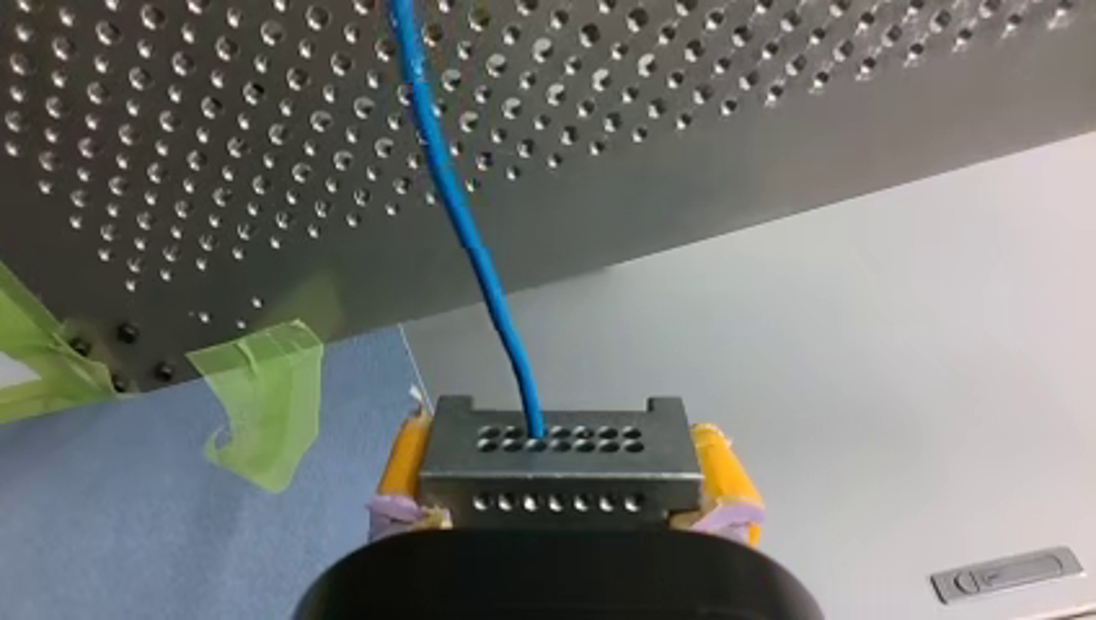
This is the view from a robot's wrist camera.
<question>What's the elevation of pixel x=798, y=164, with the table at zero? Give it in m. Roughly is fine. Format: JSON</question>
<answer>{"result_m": 0.00}</answer>
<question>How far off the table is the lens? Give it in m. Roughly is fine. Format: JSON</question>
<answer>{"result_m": 0.31}</answer>
